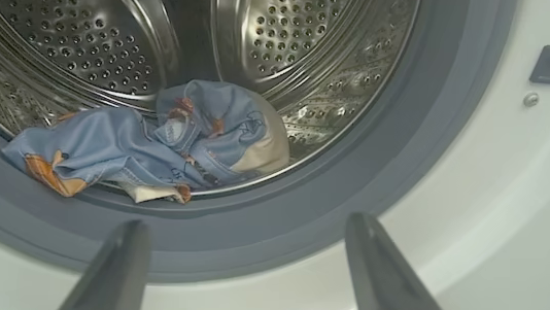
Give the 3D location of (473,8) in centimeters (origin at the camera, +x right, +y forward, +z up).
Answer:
(10.1, 25.8, 7.4)

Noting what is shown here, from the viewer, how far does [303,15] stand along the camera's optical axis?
64.2 centimetres

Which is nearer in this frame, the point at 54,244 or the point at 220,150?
the point at 54,244

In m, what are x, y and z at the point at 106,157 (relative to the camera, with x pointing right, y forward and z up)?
(-0.111, 0.329, -0.002)

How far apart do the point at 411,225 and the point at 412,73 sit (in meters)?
0.102

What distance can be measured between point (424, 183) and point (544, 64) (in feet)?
0.318

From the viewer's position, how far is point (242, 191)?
38.3 centimetres

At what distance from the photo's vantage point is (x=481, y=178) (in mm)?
325

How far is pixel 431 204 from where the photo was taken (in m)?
0.332

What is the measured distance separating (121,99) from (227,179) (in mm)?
312

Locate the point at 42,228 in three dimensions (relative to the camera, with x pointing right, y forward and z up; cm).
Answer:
(-13.5, 28.5, -4.3)

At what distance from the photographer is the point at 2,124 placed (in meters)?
0.332

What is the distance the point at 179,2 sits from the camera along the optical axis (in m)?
0.587

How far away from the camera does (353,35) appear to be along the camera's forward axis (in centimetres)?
64.7

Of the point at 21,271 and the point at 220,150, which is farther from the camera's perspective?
the point at 220,150

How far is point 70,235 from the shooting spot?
0.954 feet

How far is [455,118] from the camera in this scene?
0.293 meters

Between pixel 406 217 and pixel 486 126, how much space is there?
78 millimetres

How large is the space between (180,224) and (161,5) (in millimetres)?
341

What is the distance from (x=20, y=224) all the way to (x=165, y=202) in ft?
0.350
